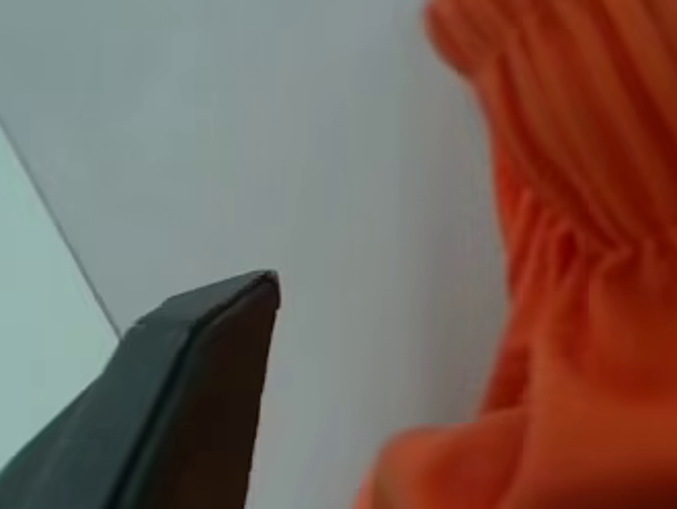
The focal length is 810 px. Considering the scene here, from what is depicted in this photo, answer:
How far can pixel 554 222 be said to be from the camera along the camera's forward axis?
7.7 cm

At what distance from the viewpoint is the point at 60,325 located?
1.155 ft

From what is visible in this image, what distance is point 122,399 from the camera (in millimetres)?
74

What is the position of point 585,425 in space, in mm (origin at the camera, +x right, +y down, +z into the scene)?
(21, 15, 68)

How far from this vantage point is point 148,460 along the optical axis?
0.226 ft

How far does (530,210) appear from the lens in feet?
0.258

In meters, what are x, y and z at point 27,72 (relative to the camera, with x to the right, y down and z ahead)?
(-0.133, -0.079, 0.373)

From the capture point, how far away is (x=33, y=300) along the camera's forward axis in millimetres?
361

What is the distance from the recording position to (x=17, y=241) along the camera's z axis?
0.368 meters

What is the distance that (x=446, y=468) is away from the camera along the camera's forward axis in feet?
0.254

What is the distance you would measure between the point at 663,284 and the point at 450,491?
2.8cm

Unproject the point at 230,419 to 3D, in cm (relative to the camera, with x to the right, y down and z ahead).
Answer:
(-1.1, 1.7, 8.7)

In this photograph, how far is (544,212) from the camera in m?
0.078

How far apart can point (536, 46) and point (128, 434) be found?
0.164 ft
